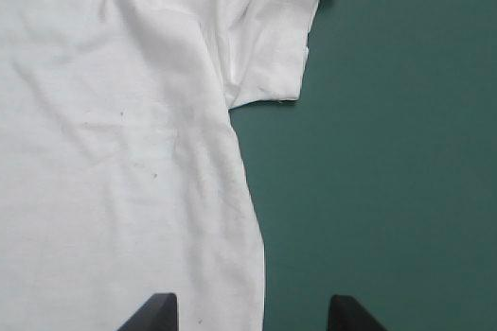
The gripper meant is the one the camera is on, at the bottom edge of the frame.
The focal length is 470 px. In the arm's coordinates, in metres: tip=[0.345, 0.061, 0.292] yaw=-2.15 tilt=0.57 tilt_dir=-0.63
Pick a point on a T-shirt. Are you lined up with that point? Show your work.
T-shirt: pixel (98, 198)
Spot straight below the gripper: (236, 313)
Error right in the picture ≈ -0.101 m
Error up in the picture ≈ 0.079 m
Picture right, in the arm's axes = (cos(yaw), sin(yaw)) = (cos(-2.15), sin(-2.15)) = (-0.547, -0.837)
Picture up, in the arm's axes = (-sin(yaw), cos(yaw)) = (0.837, -0.547)
Move = error right * picture right + error up * picture up = -0.101 * (-0.547, -0.837) + 0.079 * (0.837, -0.547) = (0.121, 0.041) m
Target = tip + move = (0.345, 0.061) + (0.121, 0.041) = (0.466, 0.102) m
Length of the move = sqrt(0.121^2 + 0.041^2) = 0.128 m
Lined up (within 0.02 m)? 0.128 >= 0.02, so no
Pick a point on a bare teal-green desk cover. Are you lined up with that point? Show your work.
Bare teal-green desk cover: pixel (401, 182)
Spot straight below the gripper: (236, 313)
Error right in the picture ≈ 0.123 m
Error up in the picture ≈ 0.100 m
Picture right, in the arm's axes = (cos(yaw), sin(yaw)) = (cos(-2.15), sin(-2.15)) = (-0.547, -0.837)
Picture up, in the arm's axes = (-sin(yaw), cos(yaw)) = (0.837, -0.547)
Move = error right * picture right + error up * picture up = 0.123 * (-0.547, -0.837) + 0.100 * (0.837, -0.547) = (0.016, -0.158) m
Target = tip + move = (0.345, 0.061) + (0.016, -0.158) = (0.361, -0.097) m
Length of the move = sqrt(0.016^2 + (-0.158)^2) = 0.159 m
Lined up (within 0.02 m)? 0.159 >= 0.02, so no
